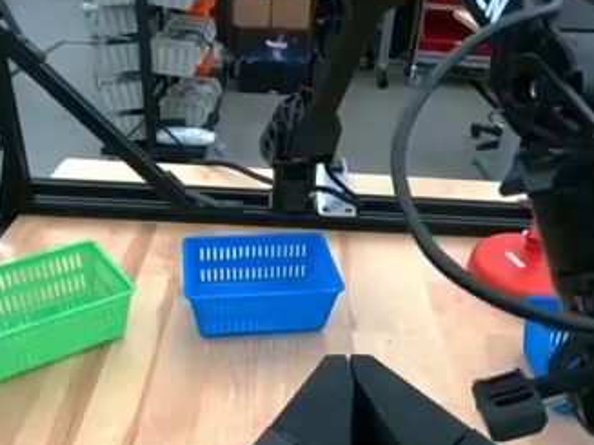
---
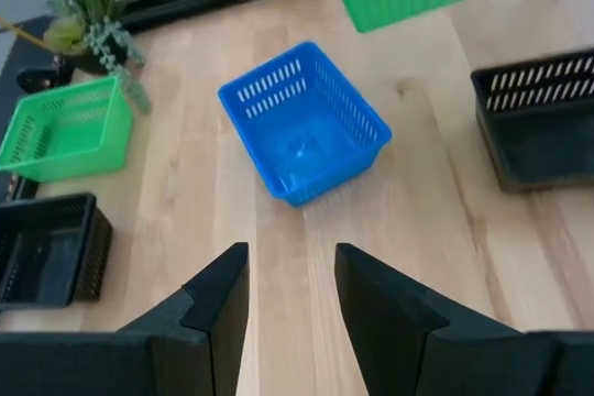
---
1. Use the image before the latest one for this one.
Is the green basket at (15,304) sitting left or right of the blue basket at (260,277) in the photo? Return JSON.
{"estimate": "left"}
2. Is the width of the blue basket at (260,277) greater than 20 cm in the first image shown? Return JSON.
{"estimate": false}
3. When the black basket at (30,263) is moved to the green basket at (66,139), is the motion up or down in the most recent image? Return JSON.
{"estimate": "up"}
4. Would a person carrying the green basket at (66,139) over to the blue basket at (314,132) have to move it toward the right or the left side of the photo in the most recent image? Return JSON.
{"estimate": "right"}
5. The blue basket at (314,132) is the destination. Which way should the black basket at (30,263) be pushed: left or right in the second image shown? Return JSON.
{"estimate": "right"}
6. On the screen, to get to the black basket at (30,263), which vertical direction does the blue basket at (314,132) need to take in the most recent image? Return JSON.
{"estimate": "down"}
